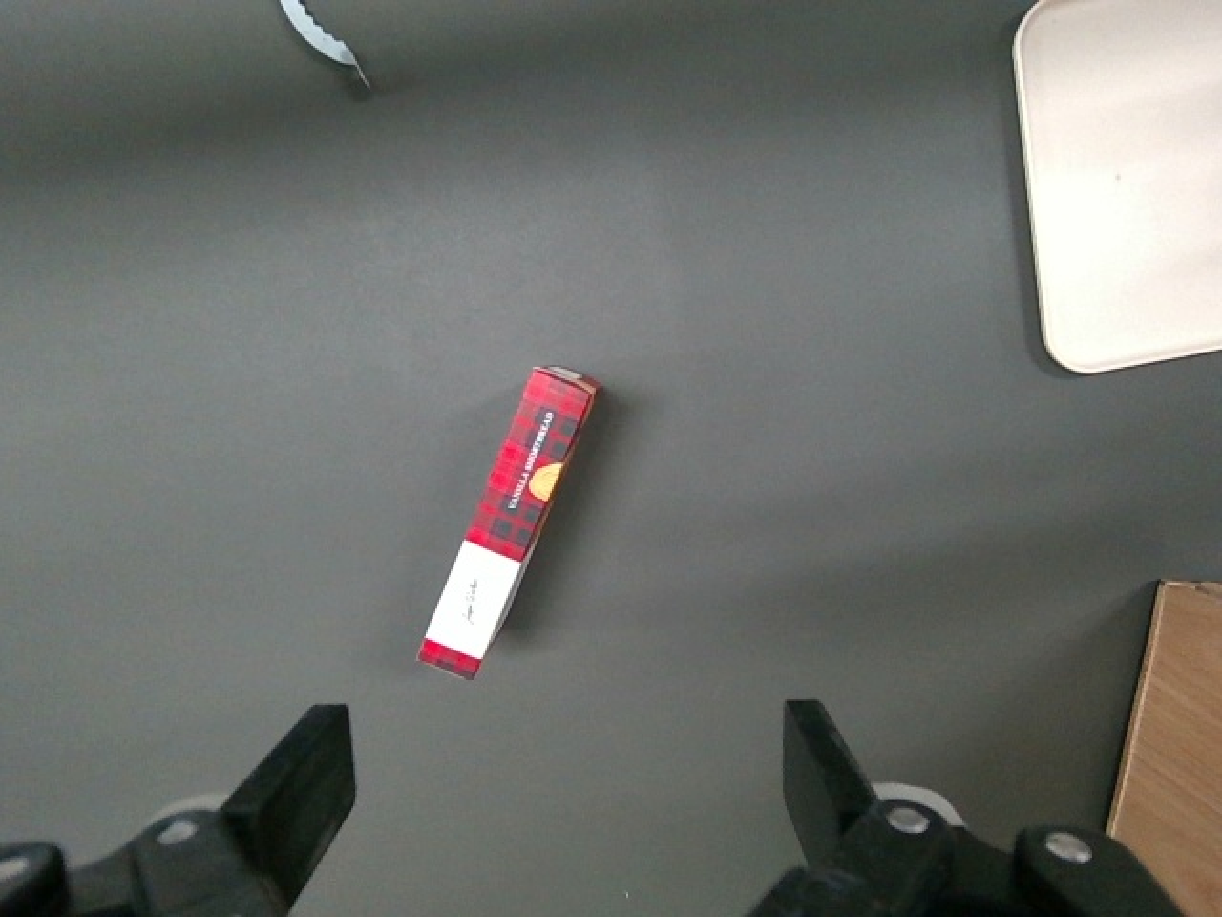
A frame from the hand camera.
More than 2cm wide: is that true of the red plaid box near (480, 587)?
Yes
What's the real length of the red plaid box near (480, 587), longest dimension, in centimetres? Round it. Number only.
22
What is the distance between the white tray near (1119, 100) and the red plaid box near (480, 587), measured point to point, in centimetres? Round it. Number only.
55
